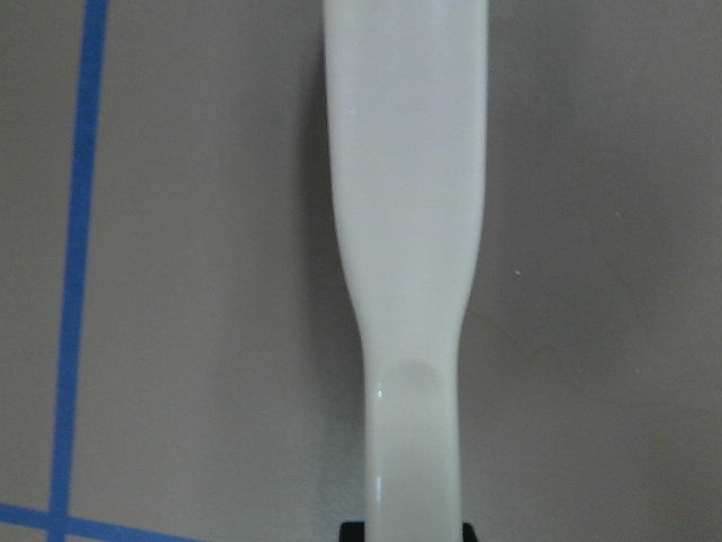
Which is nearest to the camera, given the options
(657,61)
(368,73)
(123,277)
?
(368,73)

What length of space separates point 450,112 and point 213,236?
0.487 feet

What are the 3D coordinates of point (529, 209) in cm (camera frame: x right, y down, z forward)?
(7.3, -2.6, 22.8)

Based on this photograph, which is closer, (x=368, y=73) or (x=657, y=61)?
(x=368, y=73)

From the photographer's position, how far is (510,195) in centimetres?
22.8

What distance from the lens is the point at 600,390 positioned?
0.24 meters

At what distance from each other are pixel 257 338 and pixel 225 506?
0.285 ft

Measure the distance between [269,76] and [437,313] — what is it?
0.501 ft

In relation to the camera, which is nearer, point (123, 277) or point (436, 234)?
point (436, 234)

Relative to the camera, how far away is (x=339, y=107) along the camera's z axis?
11.4 cm

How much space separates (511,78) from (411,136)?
0.13 metres

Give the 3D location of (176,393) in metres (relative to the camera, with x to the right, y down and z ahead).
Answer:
(-0.088, 0.059, 0.248)

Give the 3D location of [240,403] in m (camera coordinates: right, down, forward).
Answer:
(-0.058, 0.064, 0.247)

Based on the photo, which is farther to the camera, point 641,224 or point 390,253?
point 641,224

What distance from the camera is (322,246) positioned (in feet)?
0.77

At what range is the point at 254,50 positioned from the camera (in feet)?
0.73

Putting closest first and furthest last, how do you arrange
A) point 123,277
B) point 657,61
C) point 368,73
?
point 368,73, point 657,61, point 123,277

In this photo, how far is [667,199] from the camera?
225mm

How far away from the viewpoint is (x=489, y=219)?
9.05 inches

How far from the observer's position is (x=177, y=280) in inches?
9.42

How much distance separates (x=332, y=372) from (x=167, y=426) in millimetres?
84

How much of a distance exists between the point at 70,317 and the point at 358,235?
7.41 inches

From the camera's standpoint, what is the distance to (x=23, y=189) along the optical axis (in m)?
0.23
